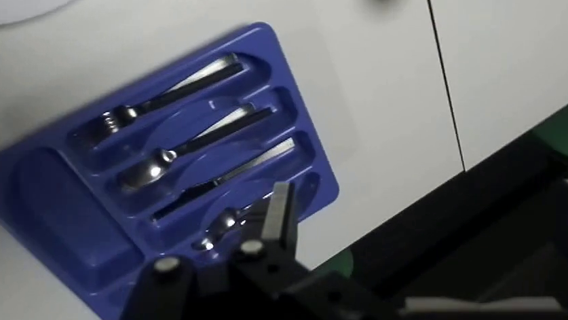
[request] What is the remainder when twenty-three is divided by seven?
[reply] Two
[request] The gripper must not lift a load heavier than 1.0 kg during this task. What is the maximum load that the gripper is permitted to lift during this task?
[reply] 1.0 kg
[request] Depth-wise, the surface at (541,93) or the surface at (231,137): which comes first?
[reply] surface at (231,137)
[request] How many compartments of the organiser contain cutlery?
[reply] Four compartments contain cutlery.
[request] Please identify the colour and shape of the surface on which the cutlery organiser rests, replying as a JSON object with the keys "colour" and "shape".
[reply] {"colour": "white", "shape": "flat"}
[request] Where along the depth axis is the knife at (231,176), counting from the camera? Give it in centimeters. Round it. Just the number.
[reply] 63
[request] For this image, determine the depth of the tray at (73,206). Give it in centimeters. Round it. Just the number.
[reply] 58
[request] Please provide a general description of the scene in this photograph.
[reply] A blue cutlery organiser lies at an angle, with metal utensils placed in its compartments and one wide compartment left empty. Dark parts of a gripper reach in from the lower edge of the view. A dark area with touches of green lies towards the lower right.
[request] From this vantage point, how far off is the fork at (123,116)? Give it in centimeters. Round it. Just the number.
[reply] 54
